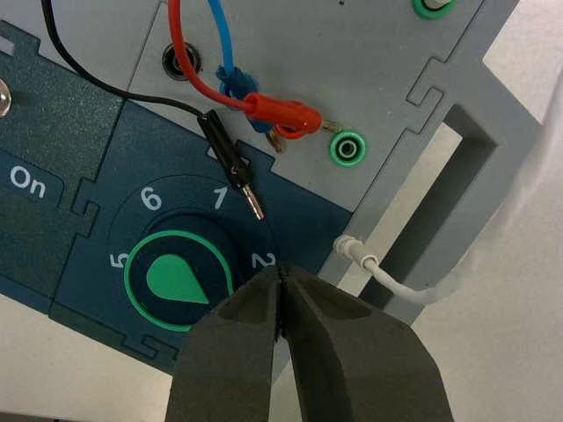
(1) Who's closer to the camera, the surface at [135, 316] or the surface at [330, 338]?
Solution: surface at [330, 338]
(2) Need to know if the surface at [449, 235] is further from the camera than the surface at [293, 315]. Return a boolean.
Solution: True
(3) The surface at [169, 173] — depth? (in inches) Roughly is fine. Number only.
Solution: 6
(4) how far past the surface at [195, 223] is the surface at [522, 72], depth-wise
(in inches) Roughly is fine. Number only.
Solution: 3
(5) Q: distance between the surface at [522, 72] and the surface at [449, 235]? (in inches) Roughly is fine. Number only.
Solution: 5
